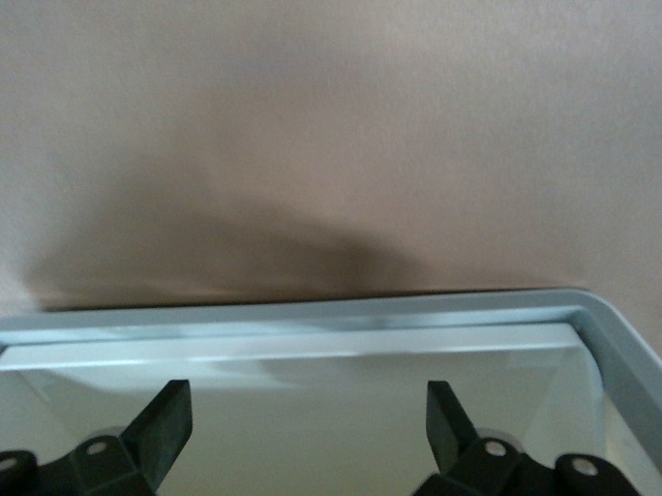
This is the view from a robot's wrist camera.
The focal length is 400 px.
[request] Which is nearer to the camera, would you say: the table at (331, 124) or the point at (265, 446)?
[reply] the table at (331, 124)
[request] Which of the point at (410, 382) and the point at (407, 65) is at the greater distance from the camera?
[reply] the point at (410, 382)
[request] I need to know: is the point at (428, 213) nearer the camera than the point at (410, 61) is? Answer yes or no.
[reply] no
